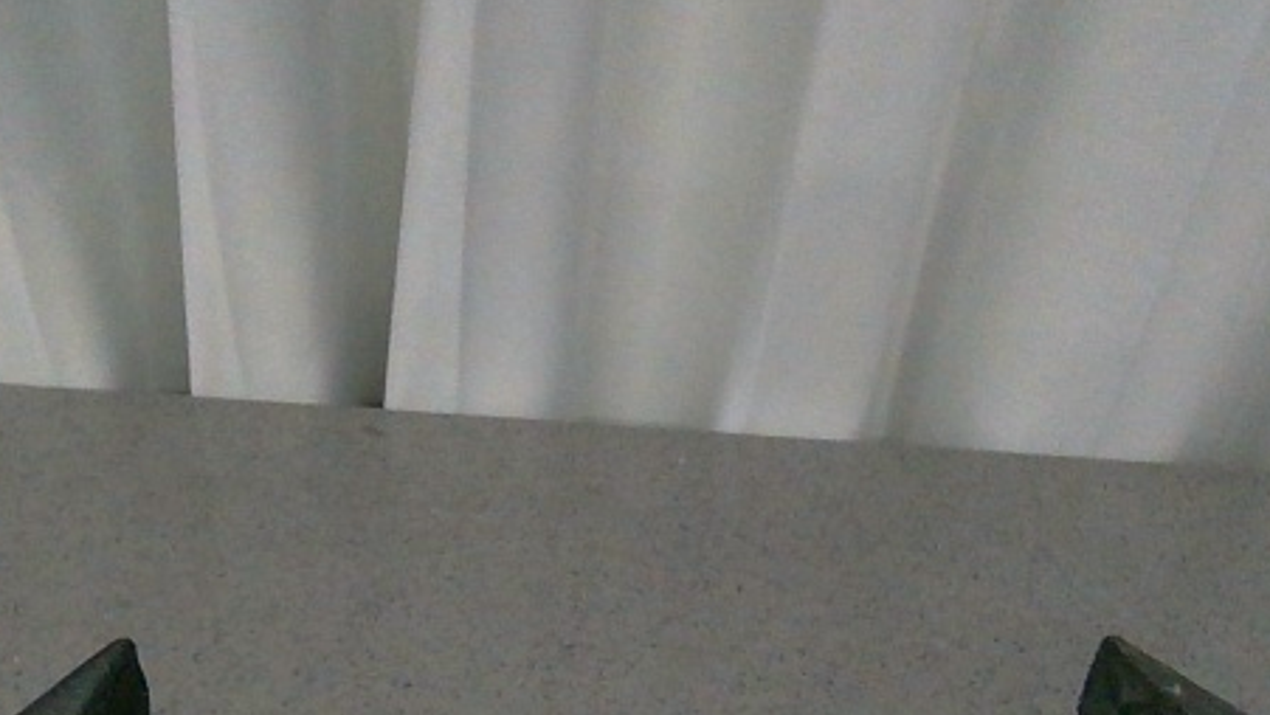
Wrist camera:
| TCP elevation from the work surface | 279 millimeters |
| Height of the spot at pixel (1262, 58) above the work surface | 238 millimeters |
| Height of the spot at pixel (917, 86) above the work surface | 216 millimeters |
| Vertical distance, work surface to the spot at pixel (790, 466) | 0 millimeters |
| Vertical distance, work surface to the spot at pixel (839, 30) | 241 millimeters |
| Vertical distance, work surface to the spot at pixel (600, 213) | 131 millimeters |
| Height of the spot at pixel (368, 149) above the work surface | 157 millimeters |
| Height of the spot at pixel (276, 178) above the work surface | 149 millimeters |
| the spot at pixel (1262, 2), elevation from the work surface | 263 millimeters |
